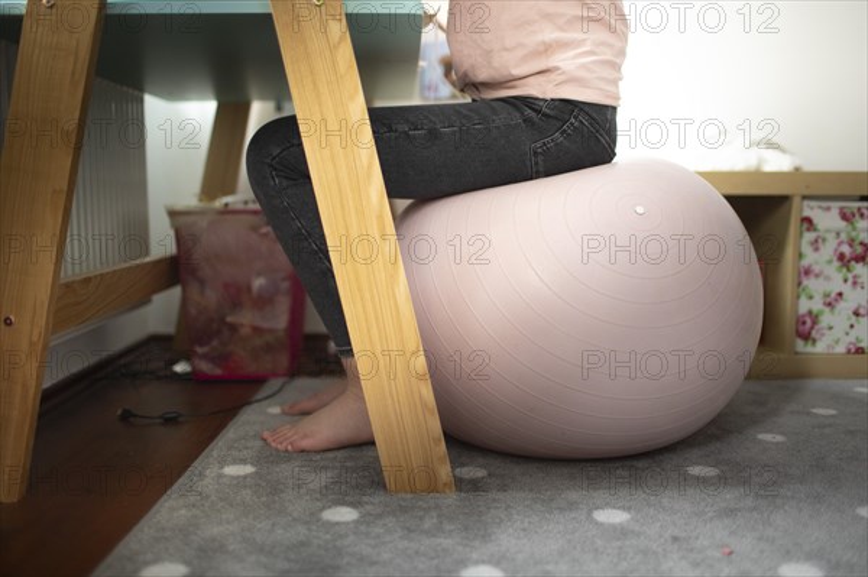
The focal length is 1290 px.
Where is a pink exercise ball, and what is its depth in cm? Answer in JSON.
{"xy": [582, 308], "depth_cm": 191.1}
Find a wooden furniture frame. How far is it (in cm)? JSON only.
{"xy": [781, 262], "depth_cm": 264.6}
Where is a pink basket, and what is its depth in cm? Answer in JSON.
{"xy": [237, 295], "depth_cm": 259.0}
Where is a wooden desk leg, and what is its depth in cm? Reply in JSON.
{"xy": [219, 174], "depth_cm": 295.3}
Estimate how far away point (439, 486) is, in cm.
191.0
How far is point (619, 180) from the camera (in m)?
1.980
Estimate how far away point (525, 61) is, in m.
2.023
